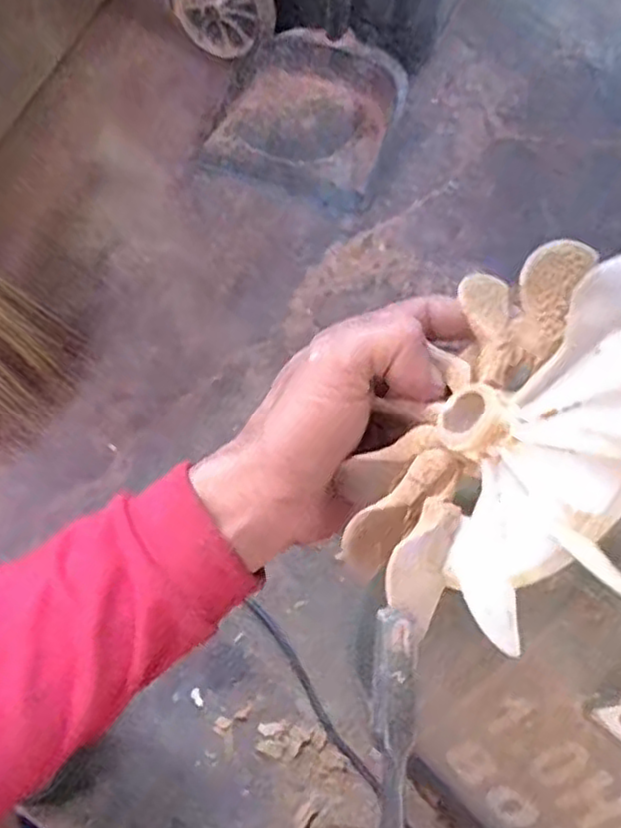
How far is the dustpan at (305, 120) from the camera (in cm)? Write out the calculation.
Opposite edges: (232, 84), (388, 145)
Real size ≈ 24.3 cm
Size in the image = √((388 - 232)² + (145 - 84)²) = 168 px
Focal length ≈ 690 px
Depth = focal length × real size / size in the image = 690 × 24.3 / 168 = 99.8 cm
